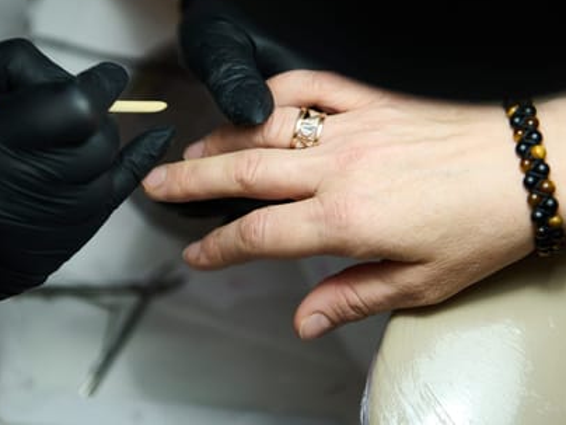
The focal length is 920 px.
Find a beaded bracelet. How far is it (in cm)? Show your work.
Pixel: (535, 177)
Opposite edges: (519, 101), (554, 253)
Size in pixels = sqrt((554 - 519)^2 + (253 - 101)^2) = 156 px
Actual size: about 6.3 cm
Distance = focal length * actual size / size in pixels = 920 * 6.3 / 156 = 37.2 cm
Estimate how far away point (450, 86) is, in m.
0.27
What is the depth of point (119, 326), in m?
0.54
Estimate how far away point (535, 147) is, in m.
0.38
